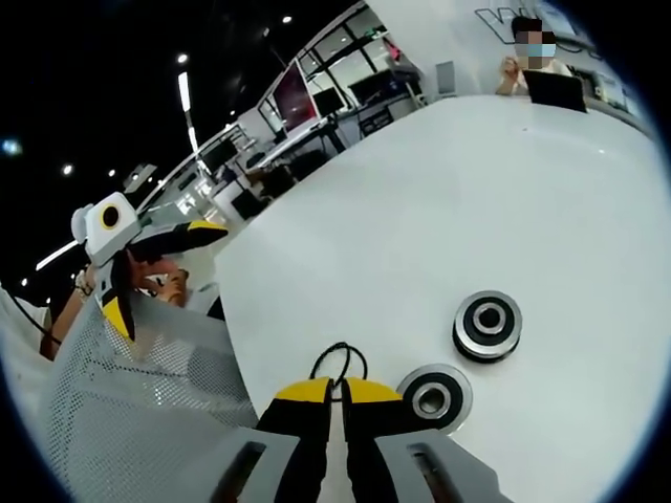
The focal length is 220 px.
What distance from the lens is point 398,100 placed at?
5.510 feet

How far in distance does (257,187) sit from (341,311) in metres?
3.654

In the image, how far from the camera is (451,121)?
43.9 cm

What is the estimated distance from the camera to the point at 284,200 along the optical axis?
519 mm

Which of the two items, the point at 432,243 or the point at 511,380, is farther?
the point at 432,243

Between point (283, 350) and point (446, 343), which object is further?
point (283, 350)

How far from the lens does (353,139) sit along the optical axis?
177.2 cm

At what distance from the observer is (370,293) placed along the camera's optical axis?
0.608 ft

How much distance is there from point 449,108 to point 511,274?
0.768 metres

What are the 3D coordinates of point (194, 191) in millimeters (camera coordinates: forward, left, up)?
(3833, 3063, 1658)

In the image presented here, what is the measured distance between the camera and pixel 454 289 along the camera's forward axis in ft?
0.485

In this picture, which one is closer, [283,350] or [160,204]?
[283,350]

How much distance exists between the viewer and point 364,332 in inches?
6.36

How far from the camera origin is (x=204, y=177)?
383.9 cm

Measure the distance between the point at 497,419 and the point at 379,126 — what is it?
223.6 cm

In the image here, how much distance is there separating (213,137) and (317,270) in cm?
523.0

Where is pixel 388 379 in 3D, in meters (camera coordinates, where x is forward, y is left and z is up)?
(0.127, -0.033, -0.071)
